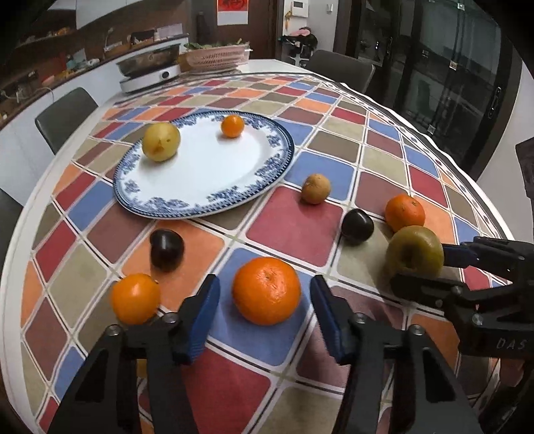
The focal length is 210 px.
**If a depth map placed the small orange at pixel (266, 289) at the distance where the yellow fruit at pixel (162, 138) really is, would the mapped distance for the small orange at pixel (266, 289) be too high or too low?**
too high

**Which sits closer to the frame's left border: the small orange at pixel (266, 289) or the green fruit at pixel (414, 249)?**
the small orange

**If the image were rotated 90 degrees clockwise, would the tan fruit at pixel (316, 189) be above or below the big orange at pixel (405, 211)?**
above

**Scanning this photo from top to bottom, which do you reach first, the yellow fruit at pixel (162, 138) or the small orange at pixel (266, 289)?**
the yellow fruit

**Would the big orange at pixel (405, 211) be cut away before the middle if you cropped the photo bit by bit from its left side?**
no

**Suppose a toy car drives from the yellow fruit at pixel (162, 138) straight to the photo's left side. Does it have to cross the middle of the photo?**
no

